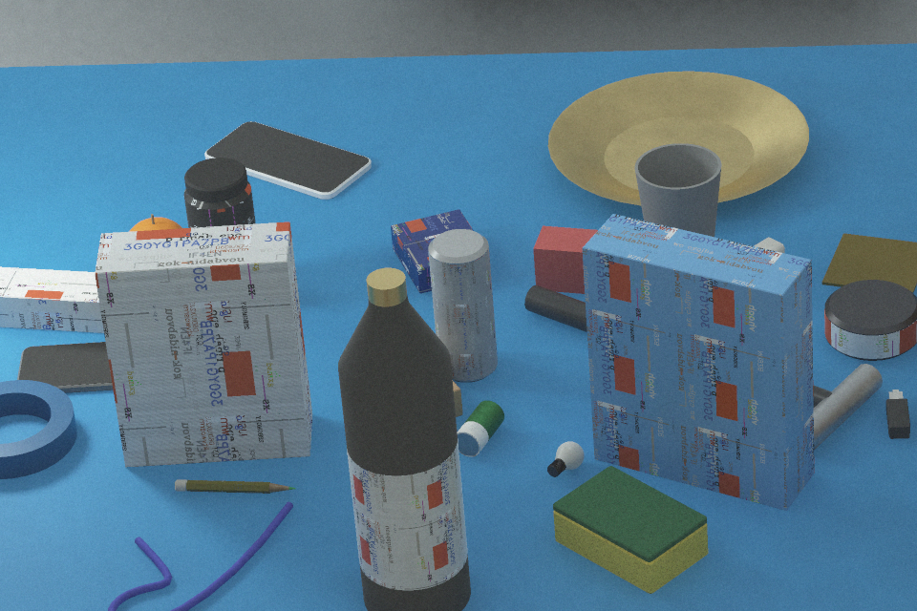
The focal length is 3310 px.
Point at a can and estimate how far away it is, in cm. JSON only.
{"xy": [871, 320], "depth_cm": 292.5}
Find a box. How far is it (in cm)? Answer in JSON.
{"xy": [205, 344], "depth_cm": 280.7}
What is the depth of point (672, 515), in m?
2.71
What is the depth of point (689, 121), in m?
3.29
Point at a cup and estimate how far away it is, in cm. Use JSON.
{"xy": [680, 186], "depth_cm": 307.0}
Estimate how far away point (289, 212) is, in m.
3.21
